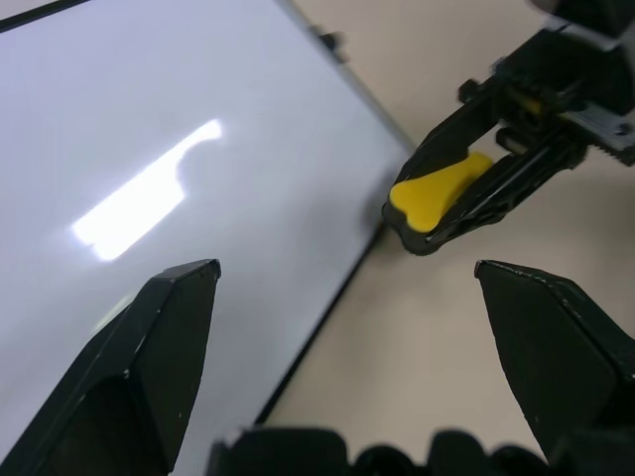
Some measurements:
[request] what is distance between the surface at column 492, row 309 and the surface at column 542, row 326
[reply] 2.2cm
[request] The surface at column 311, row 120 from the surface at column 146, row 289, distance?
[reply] 19.5cm
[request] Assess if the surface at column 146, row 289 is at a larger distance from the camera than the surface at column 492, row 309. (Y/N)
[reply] N
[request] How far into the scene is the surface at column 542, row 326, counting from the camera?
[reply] 7.7cm
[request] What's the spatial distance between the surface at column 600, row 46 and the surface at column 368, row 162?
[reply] 13.7cm
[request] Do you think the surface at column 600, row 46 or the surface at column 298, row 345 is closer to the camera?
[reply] The surface at column 600, row 46
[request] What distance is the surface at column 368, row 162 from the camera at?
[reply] 26.3cm
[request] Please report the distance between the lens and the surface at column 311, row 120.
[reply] 24.8cm
